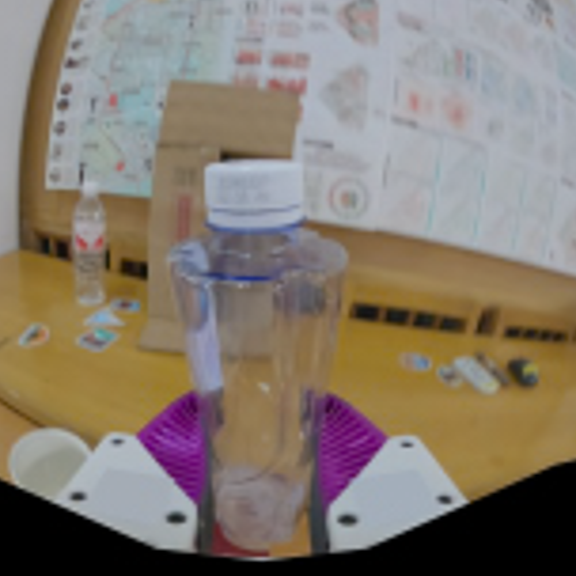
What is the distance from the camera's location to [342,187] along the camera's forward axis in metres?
0.654

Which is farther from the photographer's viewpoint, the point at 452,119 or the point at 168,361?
the point at 452,119

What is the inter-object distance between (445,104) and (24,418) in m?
0.936

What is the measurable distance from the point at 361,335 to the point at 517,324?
47.0cm

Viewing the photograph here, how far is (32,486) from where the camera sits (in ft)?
0.557

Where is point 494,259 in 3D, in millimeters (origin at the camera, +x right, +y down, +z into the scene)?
(505, -57, 690)

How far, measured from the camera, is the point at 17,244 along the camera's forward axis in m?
0.710

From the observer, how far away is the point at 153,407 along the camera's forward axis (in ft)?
1.167

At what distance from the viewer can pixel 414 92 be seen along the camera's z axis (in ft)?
1.895

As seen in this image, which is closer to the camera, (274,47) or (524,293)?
(274,47)

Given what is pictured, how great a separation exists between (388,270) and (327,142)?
0.309 m

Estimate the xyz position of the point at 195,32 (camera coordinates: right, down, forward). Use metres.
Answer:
(-0.200, -0.575, 0.560)

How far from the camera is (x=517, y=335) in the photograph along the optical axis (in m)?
0.740

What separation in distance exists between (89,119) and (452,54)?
2.924 ft

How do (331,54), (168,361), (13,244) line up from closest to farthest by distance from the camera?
(168,361) → (331,54) → (13,244)

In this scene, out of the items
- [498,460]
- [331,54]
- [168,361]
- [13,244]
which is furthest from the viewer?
[13,244]

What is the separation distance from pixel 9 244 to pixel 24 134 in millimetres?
326

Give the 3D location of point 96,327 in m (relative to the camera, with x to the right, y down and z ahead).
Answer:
(-0.313, 0.072, 0.481)

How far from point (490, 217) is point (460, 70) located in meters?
0.348

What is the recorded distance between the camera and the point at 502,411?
1.405 ft

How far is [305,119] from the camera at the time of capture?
0.615 metres

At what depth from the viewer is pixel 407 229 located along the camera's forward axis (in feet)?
2.215
